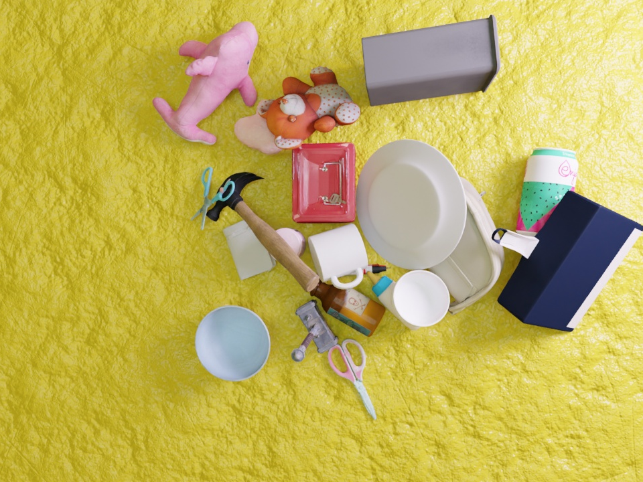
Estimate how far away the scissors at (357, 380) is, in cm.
123.0
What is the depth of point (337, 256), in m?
1.129
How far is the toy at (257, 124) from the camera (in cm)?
122.7
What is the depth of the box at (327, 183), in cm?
119.2
